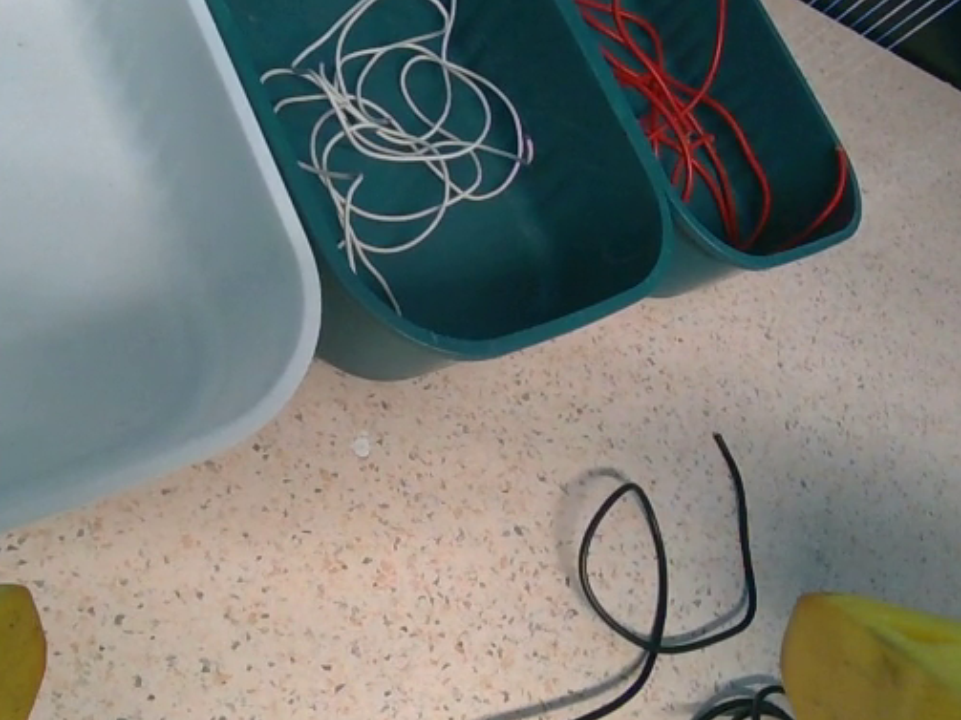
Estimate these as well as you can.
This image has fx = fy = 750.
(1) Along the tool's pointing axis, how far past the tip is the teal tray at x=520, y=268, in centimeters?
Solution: 25.2
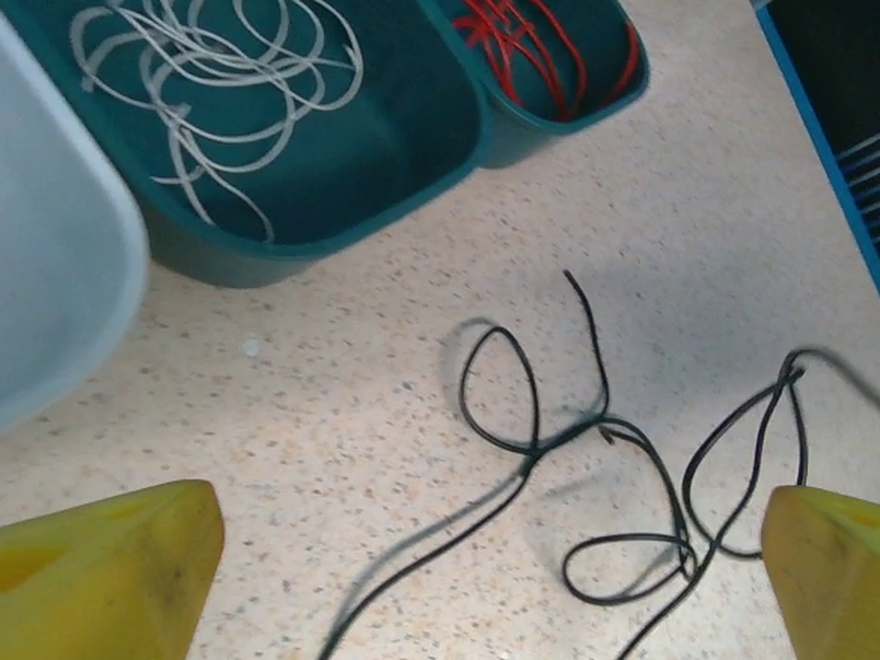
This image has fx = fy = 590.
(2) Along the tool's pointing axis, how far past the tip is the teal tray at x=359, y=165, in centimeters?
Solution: 23.1
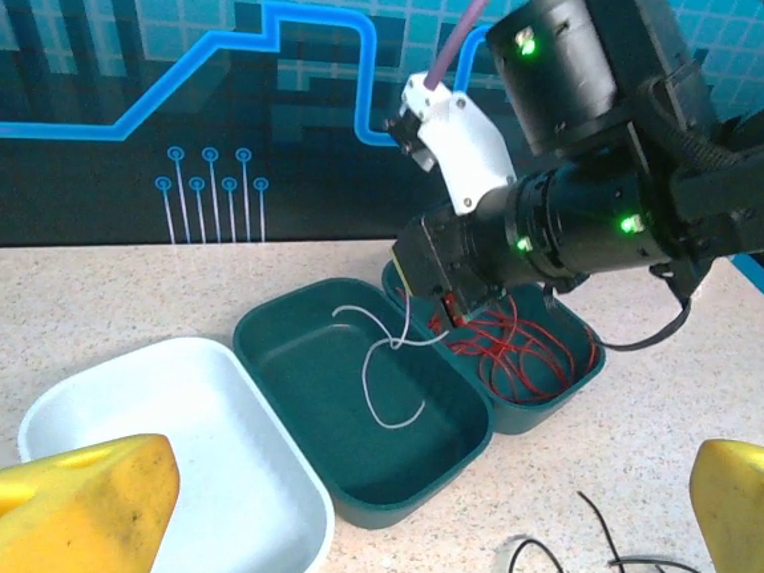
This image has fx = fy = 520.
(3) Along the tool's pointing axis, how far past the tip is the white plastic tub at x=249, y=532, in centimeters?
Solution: 20.2
